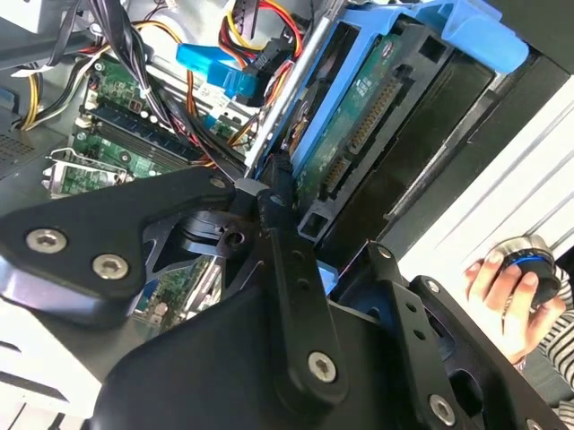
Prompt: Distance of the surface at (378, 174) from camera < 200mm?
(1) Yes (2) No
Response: 1

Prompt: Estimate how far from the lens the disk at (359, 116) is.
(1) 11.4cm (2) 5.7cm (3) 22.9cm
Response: 1

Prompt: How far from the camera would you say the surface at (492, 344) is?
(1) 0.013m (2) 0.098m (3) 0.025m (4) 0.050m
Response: 2

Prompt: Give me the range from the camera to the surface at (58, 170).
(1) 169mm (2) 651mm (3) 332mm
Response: 3

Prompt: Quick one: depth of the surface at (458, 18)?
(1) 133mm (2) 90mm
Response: 2

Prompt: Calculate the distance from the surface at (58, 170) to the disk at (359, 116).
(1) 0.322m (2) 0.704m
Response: 1

